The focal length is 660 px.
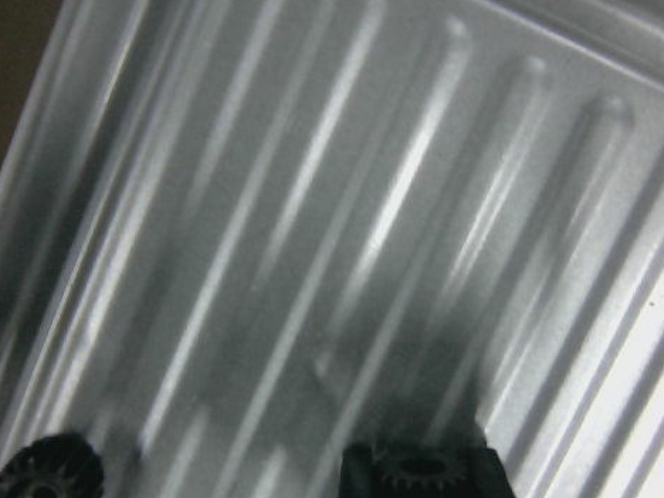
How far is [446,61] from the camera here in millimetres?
141

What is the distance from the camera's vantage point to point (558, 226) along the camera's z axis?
146 mm

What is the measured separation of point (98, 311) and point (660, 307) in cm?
12.8

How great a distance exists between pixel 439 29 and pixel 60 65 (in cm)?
8.1

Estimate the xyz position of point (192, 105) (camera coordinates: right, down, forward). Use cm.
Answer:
(-3.0, -3.1, 14.4)

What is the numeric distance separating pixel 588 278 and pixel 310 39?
0.082m

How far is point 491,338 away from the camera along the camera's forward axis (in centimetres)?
14.8

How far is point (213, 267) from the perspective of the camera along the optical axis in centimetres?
14.9

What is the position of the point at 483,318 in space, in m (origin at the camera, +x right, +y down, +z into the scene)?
(0.034, 0.016, 0.147)

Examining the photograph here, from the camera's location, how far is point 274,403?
0.154 metres

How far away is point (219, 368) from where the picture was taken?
153mm

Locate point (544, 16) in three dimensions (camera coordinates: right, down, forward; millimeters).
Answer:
(45, -50, 139)

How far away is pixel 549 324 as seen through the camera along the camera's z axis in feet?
0.489

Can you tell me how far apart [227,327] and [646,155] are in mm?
101

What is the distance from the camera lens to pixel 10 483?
141mm

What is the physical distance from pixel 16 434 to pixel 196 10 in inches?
4.08

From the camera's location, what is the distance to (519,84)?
14.2 cm

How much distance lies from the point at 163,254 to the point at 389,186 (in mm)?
52
